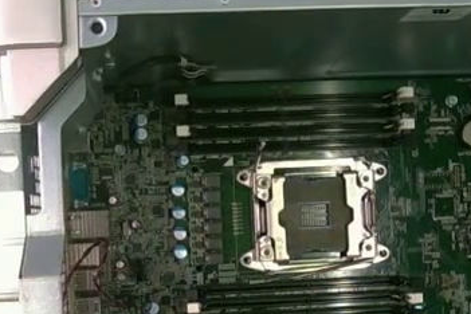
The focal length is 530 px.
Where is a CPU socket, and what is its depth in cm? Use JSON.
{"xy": [314, 204], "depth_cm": 35.6}
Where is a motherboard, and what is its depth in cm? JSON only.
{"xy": [290, 254], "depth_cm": 35.6}
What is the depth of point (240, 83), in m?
0.351
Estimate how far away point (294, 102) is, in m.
0.354
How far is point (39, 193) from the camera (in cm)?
21.9
